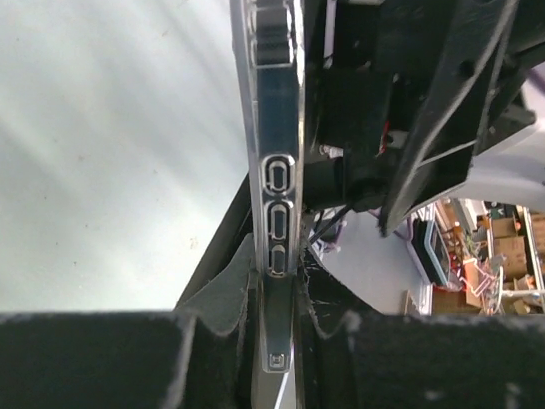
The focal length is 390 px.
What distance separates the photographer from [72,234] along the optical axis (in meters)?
0.271

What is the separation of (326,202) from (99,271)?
0.277m

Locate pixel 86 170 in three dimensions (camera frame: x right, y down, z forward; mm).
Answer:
(-136, -25, 288)

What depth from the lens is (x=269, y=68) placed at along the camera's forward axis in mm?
72

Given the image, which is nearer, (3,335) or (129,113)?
(3,335)

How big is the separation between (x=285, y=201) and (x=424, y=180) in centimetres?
12.8

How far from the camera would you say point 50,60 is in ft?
0.919

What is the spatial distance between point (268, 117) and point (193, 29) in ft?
1.256

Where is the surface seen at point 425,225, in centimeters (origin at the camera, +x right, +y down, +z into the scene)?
(33.4, 4.6, 84.4)

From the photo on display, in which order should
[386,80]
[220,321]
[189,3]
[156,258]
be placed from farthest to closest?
[189,3], [156,258], [386,80], [220,321]

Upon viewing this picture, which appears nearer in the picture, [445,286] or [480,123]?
[480,123]

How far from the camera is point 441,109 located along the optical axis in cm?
16.8

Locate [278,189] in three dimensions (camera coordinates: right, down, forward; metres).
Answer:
(0.001, -0.003, 0.088)

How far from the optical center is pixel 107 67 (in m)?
0.318

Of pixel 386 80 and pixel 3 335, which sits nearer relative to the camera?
pixel 3 335

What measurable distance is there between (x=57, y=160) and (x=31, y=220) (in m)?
0.046

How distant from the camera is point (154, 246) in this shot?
323 mm

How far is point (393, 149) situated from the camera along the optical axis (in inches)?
9.23

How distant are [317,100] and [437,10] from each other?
7.8cm

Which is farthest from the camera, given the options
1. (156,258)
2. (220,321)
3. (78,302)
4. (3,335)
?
(156,258)

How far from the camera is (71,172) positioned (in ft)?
0.913

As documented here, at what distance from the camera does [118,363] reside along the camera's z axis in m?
0.032

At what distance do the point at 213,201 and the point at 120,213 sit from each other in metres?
0.104
